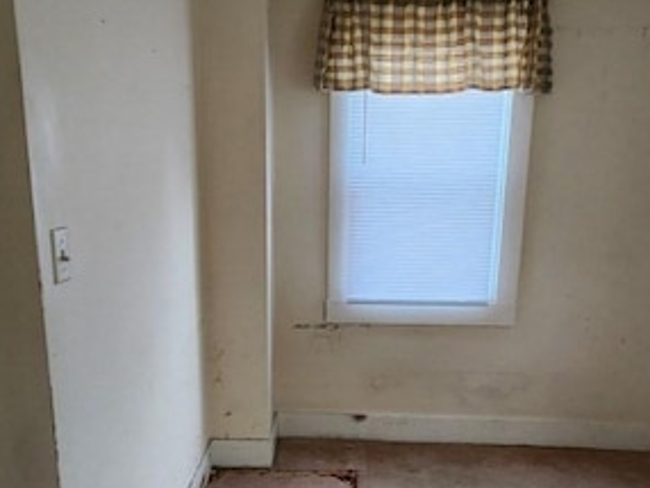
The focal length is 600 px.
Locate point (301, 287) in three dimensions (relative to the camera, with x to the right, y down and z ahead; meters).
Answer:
(-0.12, 0.22, 2.91)

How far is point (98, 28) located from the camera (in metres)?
1.46

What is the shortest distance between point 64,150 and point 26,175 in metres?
0.15

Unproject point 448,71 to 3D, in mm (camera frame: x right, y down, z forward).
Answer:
(531, -734, 2646)

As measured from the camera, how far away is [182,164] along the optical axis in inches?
88.1

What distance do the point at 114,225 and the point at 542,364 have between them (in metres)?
2.22

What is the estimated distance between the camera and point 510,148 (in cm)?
275

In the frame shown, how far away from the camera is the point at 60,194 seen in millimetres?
1251

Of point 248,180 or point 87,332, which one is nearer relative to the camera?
point 87,332

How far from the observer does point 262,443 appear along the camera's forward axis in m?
2.74

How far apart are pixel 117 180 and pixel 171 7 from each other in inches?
32.4

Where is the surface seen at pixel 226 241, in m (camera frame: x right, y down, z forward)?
(-0.42, 0.00, 2.57)

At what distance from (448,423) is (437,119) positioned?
150 cm

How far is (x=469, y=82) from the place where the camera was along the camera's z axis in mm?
2637

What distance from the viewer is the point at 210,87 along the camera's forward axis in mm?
2470

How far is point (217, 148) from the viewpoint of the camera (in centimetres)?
250

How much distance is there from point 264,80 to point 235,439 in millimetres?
1598

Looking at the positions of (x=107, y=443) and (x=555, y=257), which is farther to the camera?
(x=555, y=257)

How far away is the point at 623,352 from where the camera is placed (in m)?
2.90

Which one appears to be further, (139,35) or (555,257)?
(555,257)

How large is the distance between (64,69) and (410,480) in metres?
2.21

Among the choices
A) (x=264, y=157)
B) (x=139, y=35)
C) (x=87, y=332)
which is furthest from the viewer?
(x=264, y=157)

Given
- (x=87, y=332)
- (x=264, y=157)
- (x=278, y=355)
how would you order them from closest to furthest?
(x=87, y=332) < (x=264, y=157) < (x=278, y=355)
